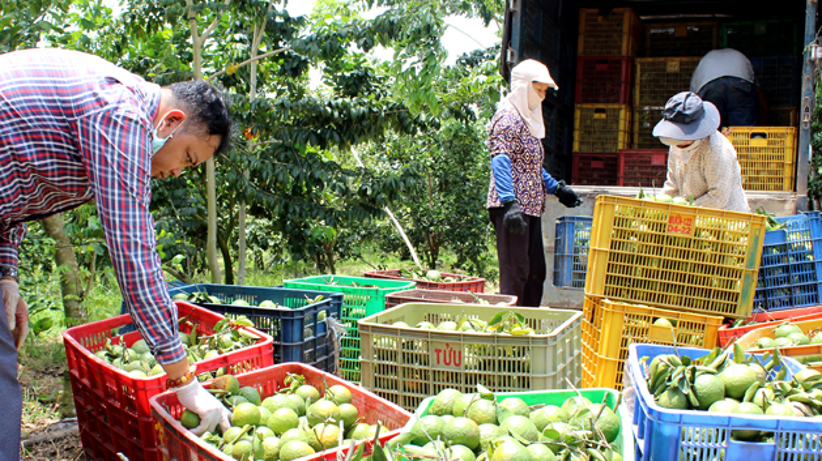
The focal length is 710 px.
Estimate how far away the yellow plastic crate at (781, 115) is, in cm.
841.4
